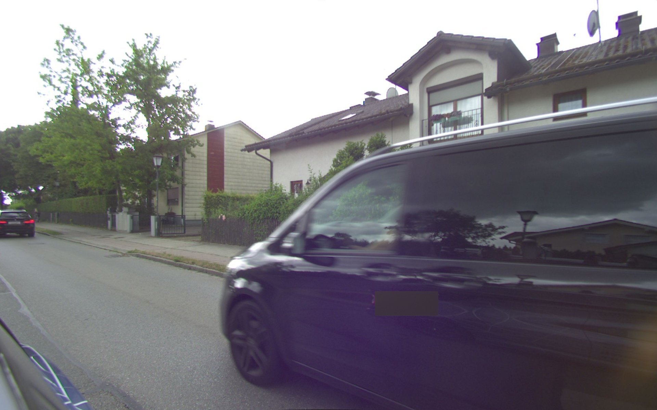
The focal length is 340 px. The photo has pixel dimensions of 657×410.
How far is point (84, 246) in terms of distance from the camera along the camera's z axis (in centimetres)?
1463

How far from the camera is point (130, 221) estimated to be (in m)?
20.2

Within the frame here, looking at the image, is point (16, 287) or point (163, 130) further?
point (163, 130)

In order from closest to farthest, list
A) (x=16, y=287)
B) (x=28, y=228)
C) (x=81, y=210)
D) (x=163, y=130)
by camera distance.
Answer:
(x=16, y=287) < (x=28, y=228) < (x=163, y=130) < (x=81, y=210)

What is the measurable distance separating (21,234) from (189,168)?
1084 centimetres

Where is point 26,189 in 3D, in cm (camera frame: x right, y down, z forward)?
(-4030, -189, 4627)

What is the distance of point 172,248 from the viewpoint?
1288 centimetres

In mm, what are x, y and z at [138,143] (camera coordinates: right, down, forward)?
(-12114, -3841, 22409)

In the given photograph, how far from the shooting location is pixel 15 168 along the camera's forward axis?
37797 mm

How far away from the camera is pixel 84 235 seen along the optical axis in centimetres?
2046

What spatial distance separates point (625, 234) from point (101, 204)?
2805 cm

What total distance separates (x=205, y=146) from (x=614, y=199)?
27980 millimetres

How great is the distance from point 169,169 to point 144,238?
6.65m

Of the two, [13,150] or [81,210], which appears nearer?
[81,210]

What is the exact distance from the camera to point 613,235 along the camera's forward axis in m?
1.41

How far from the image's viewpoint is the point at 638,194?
134 cm

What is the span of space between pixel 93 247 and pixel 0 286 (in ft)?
26.4

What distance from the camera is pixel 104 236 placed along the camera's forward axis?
19.1m

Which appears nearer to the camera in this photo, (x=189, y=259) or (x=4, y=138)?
(x=189, y=259)

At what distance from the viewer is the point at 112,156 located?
23.3 metres

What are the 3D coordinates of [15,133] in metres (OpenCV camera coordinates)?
(-42.57, -9.44, 47.20)

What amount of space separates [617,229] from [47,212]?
4897 centimetres

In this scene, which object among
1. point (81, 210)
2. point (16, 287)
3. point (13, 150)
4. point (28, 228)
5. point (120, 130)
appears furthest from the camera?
point (13, 150)
